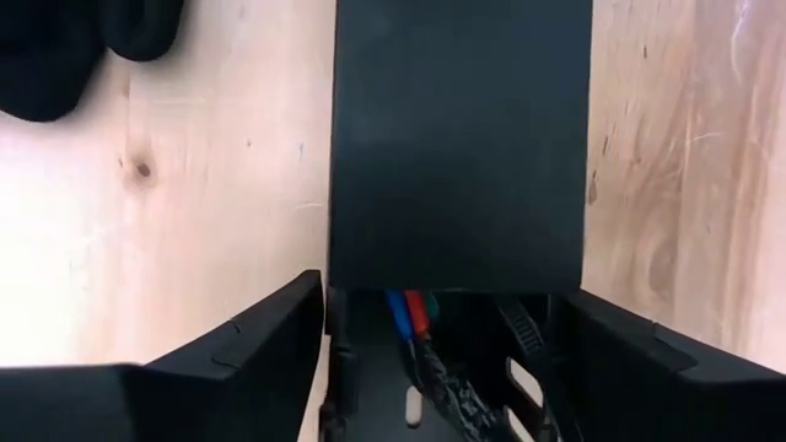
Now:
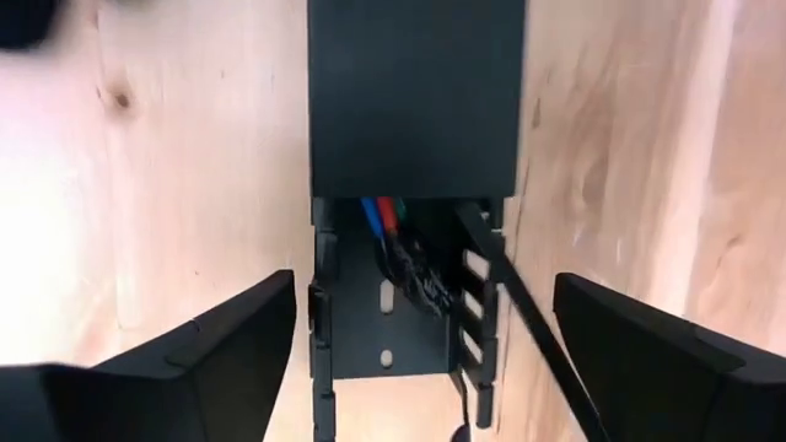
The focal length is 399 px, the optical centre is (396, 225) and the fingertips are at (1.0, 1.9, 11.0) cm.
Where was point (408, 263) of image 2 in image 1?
[441, 374]
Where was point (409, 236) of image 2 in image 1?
[443, 340]
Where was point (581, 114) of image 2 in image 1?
[643, 189]
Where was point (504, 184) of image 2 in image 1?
[563, 279]
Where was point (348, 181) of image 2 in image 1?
[370, 268]
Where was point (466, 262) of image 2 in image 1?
[509, 372]
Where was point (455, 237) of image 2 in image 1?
[497, 340]
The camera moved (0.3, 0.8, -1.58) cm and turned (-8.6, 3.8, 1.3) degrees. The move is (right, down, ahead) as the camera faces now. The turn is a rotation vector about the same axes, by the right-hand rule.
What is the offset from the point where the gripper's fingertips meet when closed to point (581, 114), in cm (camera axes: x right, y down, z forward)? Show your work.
In image 1: (643, 189)
Lens distortion: small
With the camera's turn undone = (643, 189) rotated by (8.6, -3.8, -1.3) degrees = (612, 125)
Shift in x = 612 - 581 = 31 px
Pixels from centre = 612 - 396 = 216 px
Depth = (focal length * move right - pixels from centre * move ahead) / shift = (399 * 0.3 - 216 * (-1.58)) / 31 = (119.7 - (-341.28)) / 31 = 460.98 / 31 = 14.9 cm
Right of the camera = (x - centre x) * depth / focal length = (581 - 396) * 14.9 / 399 = 6.9 cm
Down from the camera = (y - centre y) * depth / focal length = (114 - 225) * 14.9 / 399 = -4.1 cm
From the fingertips = (right, down, depth) - fingertips = (6.9, -4.1, 14.9) - (1.0, 1.9, 11.0) = (5.9, -6.0, 3.9) cm
If I closed now, would that point be between the fingertips? no
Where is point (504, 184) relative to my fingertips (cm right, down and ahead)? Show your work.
In image 1: (563, 279)
Lens distortion: small
With the camera's turn undone = (563, 279) rotated by (8.6, -3.8, -1.3) degrees = (532, 215)
Shift in y = 215 - 184 = 31 px
Pixels from centre = 215 - 225 = -10 px
Depth = (focal length * move down - pixels from centre * move ahead) / shift = (399 * 0.8 - (-10) * (-1.58)) / 31 = (319.2 - 15.8) / 31 = 303.4 / 31 = 9.8 cm
Right of the camera = (x - centre x) * depth / focal length = (504 - 396) * 9.8 / 399 = 2.7 cm
Down from the camera = (y - centre y) * depth / focal length = (184 - 225) * 9.8 / 399 = -1.0 cm
From the fingertips = (right, down, depth) - fingertips = (2.7, -1.0, 9.8) - (1.0, 1.9, 11.0) = (1.7, -2.9, -1.2) cm
If I closed now, would that point be between the fingertips? no
